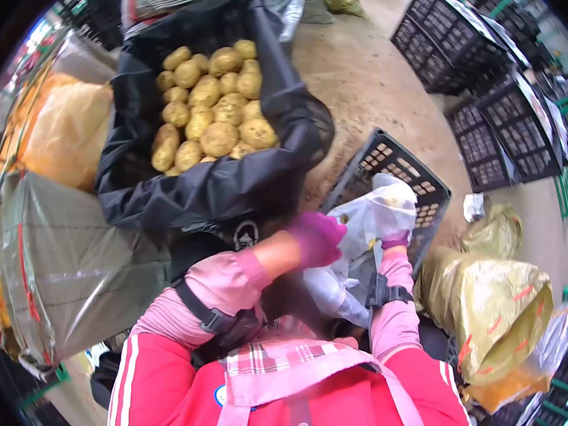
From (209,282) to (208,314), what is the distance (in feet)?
0.141

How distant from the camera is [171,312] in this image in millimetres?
231

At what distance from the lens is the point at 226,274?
0.255m

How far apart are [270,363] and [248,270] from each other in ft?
0.423

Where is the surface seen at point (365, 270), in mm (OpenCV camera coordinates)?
(308, 214, 763)

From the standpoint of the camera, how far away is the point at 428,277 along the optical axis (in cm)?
66.9

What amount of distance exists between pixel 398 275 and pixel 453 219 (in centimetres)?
71.9

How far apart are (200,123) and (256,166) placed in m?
0.294

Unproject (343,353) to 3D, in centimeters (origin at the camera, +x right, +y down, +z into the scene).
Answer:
(7.3, 17.6, 22.6)

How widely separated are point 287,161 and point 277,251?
4.45 inches

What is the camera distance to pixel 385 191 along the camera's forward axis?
1.628 feet

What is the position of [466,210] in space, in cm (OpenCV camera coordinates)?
(91.4, -3.5, 81.1)

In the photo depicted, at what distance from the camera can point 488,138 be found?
2.091 feet

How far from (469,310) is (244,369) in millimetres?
561

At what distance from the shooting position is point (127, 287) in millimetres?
333

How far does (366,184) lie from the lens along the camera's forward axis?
0.813 m

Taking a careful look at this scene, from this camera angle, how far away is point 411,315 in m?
0.327

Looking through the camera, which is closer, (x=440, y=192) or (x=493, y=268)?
(x=493, y=268)

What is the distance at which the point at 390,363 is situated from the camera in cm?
23.5
